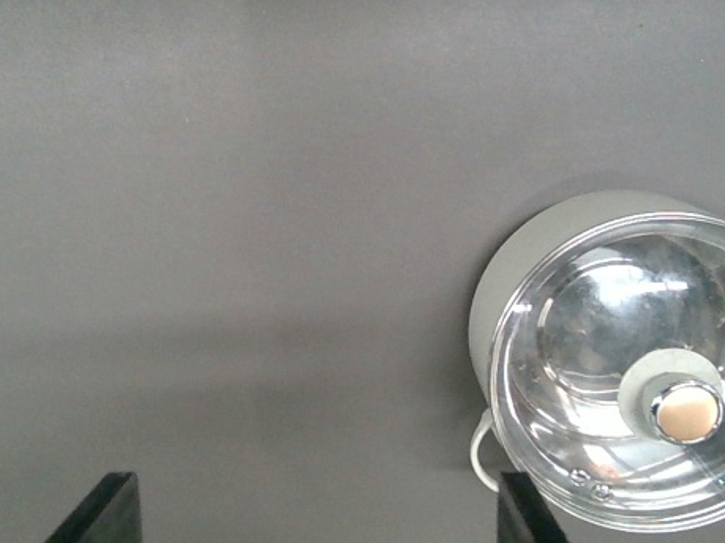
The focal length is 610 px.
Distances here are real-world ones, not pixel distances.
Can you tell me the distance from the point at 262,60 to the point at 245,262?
186 mm

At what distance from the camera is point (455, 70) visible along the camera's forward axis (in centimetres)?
53.7

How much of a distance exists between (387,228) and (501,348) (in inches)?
6.60

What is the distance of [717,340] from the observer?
53.2 cm

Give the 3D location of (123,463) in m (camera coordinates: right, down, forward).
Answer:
(-0.255, 0.205, 0.642)

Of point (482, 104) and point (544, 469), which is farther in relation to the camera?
point (482, 104)

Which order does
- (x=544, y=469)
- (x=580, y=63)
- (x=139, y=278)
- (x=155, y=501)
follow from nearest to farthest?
(x=544, y=469) < (x=580, y=63) < (x=139, y=278) < (x=155, y=501)

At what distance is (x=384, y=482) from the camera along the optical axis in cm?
63.0

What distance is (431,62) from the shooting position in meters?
0.54

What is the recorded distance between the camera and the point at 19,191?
0.58 meters

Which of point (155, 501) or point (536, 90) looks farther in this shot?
point (155, 501)

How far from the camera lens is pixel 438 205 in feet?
1.85

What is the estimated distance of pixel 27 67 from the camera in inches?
21.86

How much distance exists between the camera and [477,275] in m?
0.58

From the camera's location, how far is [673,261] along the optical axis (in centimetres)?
51.6

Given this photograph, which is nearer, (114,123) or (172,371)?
(114,123)

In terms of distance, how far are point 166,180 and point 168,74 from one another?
9.6 cm

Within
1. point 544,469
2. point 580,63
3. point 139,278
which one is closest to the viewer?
point 544,469

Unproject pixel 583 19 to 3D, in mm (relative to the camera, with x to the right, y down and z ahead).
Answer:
(187, -214, 523)

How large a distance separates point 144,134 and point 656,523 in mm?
541

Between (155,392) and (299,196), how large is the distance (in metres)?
0.25

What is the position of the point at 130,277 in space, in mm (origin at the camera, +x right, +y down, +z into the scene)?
(-229, 5, 595)

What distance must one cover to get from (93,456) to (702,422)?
0.57 m
